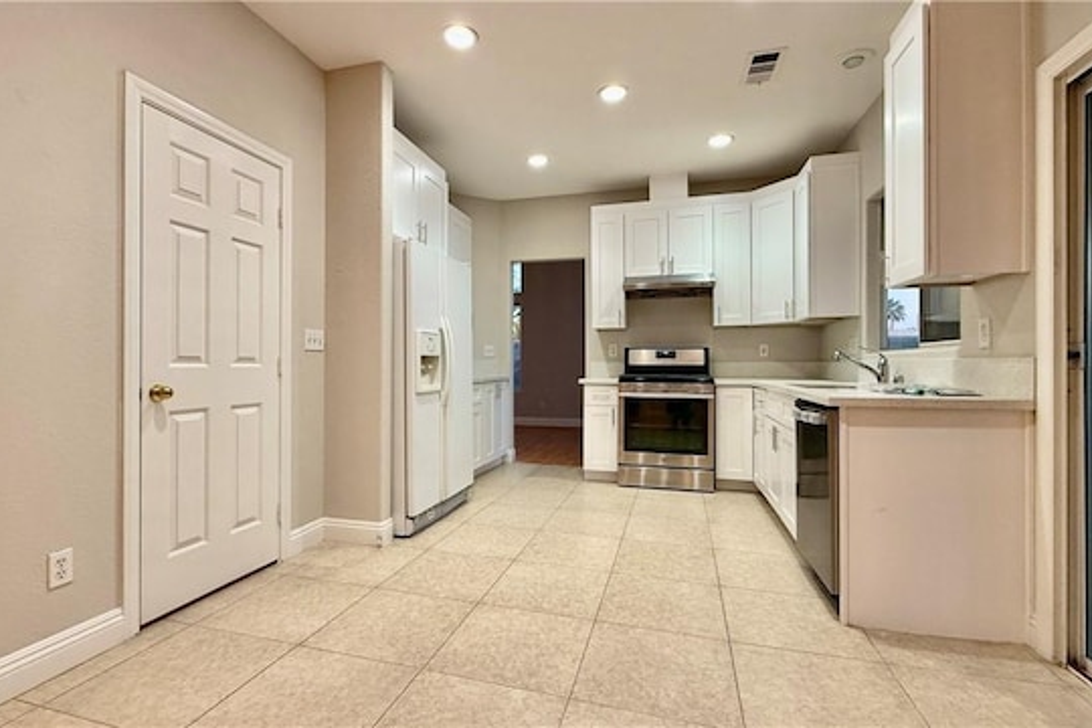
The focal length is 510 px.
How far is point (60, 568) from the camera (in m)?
1.68
